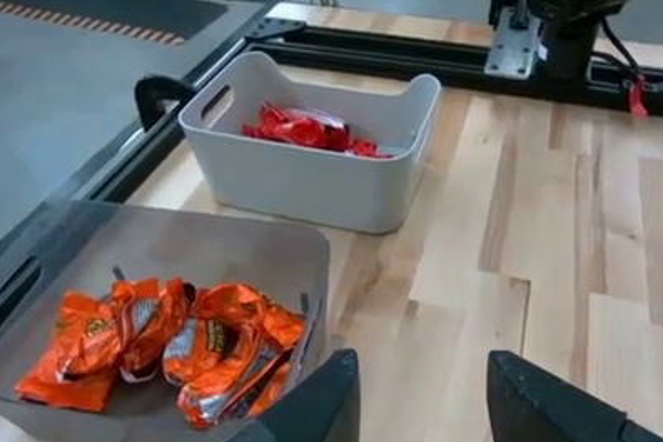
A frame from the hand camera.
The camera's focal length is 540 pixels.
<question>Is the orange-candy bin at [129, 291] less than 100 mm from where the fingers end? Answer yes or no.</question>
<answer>No.</answer>
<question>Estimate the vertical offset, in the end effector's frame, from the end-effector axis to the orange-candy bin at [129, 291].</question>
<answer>Down by 66 mm.</answer>
